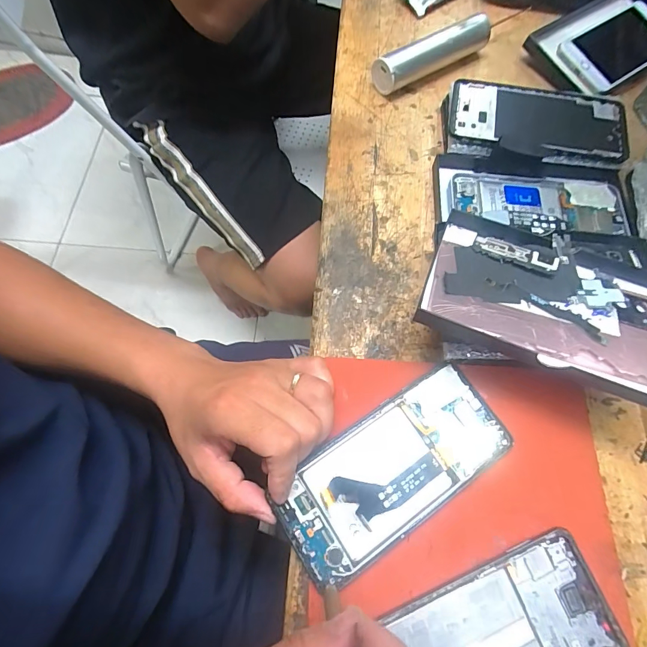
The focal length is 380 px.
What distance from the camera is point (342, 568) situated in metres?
0.235

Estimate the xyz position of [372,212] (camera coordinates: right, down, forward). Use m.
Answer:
(0.044, -0.100, 0.343)

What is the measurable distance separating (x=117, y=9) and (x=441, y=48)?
1.348 feet

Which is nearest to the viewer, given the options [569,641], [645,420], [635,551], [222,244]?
[569,641]

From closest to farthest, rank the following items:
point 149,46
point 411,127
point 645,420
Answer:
point 645,420 < point 411,127 < point 149,46

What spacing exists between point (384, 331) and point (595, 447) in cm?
17.7

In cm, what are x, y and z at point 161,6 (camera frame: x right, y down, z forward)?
(-19.1, -37.5, 46.1)

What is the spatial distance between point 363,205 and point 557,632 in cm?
33.6

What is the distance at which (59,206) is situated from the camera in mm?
1131

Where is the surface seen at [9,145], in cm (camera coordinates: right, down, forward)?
(-91.5, -52.1, 116.0)

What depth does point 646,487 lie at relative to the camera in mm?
264

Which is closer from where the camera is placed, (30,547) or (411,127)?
(30,547)

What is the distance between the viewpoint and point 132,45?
0.522 meters

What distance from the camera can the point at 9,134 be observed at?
1170 mm

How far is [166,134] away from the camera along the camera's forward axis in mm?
587

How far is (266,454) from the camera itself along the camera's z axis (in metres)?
0.225

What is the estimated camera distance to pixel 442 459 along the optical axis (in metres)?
0.258

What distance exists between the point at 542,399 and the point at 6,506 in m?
0.356

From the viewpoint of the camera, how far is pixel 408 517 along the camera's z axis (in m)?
0.245

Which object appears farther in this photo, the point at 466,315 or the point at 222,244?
the point at 222,244

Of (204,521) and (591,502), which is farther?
(204,521)

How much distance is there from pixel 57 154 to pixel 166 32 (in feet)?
2.950

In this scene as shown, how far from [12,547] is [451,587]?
261 millimetres
